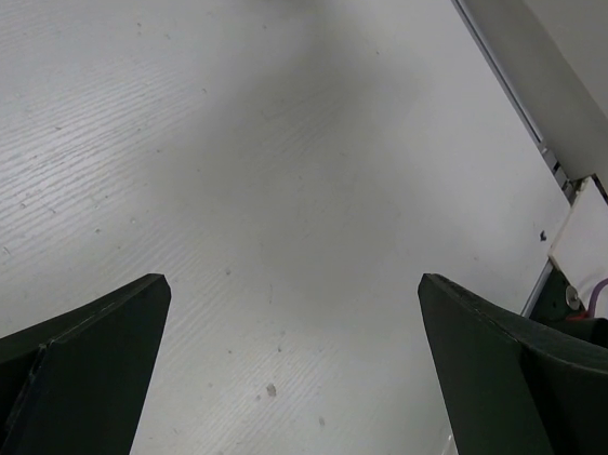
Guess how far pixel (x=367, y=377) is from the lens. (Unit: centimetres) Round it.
32 cm

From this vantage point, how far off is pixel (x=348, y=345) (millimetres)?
317 mm

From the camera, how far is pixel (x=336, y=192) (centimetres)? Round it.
34 cm

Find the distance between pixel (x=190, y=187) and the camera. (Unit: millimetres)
280 mm

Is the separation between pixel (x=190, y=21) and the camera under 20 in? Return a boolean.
true

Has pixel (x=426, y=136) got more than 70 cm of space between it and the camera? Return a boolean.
false

